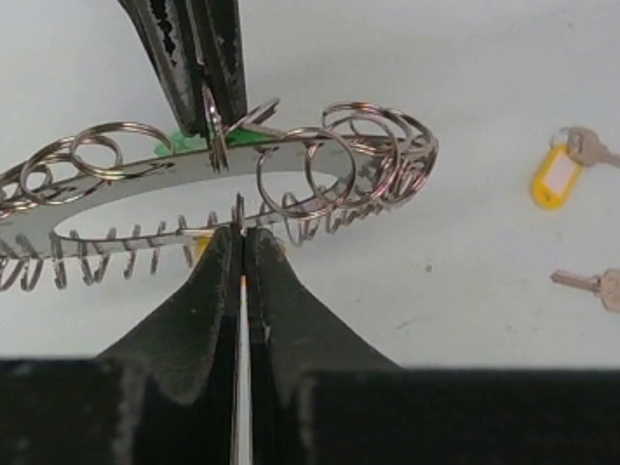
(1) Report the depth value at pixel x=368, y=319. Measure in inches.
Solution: 15.5 inches.
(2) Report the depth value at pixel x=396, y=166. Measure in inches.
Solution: 6.9 inches.
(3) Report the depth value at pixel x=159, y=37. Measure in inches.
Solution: 4.7 inches.
